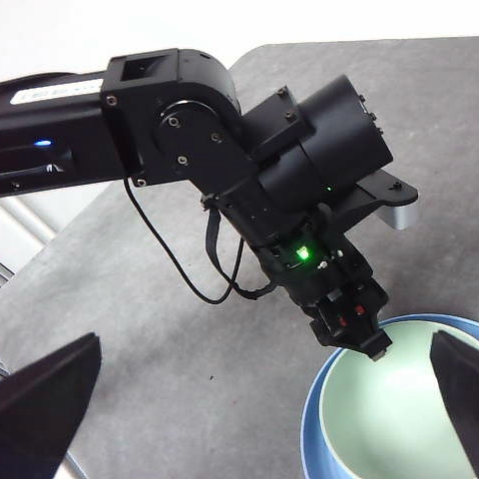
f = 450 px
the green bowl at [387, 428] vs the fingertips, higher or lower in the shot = lower
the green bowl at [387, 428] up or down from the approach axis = down
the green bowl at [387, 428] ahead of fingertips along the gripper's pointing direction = 7.0 in
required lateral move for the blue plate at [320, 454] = right
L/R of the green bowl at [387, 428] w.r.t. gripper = right
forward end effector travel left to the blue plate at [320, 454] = 7.0 in
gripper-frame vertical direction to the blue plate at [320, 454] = down
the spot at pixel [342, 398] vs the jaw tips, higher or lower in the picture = lower
